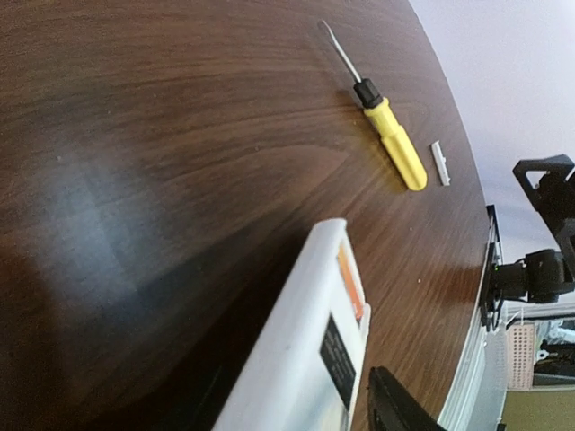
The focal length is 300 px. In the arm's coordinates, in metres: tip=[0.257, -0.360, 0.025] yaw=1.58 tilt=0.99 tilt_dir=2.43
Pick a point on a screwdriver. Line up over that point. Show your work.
Screwdriver: at (396, 141)
Where the gripper would land: (298, 380)
Error right in the image ≈ 0.106 m
Error up in the image ≈ 0.137 m
Image right, in the arm's axes = (cos(yaw), sin(yaw)) = (cos(1.58), sin(1.58)) = (-0.009, 1.000)
Image up, in the arm's axes = (-sin(yaw), cos(yaw)) = (-1.000, -0.009)
Move = error right × image right + error up × image up = 0.106 × (-0.009, 1.000) + 0.137 × (-1.000, -0.009) = (-0.138, 0.105) m
Target = tip + move = (0.257, -0.360) + (-0.138, 0.105) = (0.119, -0.255) m
Length of the move = √((-0.138)² + 0.105²) = 0.173 m
Already lined up (within 0.02 m)? 0.173 ≥ 0.02, so no
